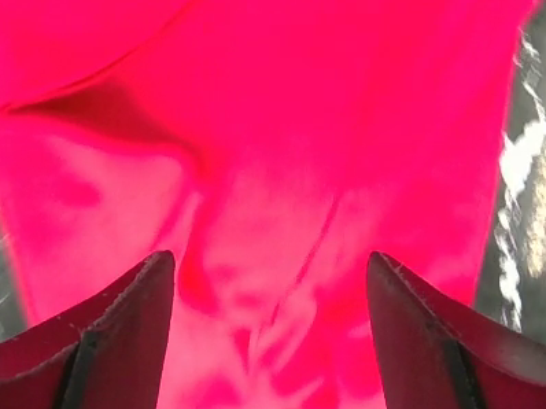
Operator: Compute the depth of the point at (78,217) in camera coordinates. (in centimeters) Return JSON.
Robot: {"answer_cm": 22.7}
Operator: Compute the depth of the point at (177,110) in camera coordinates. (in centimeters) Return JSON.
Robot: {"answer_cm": 19.9}
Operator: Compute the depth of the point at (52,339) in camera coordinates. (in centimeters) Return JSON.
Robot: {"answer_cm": 8.7}
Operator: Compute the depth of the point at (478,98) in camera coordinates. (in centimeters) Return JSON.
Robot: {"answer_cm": 19.3}
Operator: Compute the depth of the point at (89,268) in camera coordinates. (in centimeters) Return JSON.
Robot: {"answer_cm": 23.7}
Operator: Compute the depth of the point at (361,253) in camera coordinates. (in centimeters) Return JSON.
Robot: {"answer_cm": 22.3}
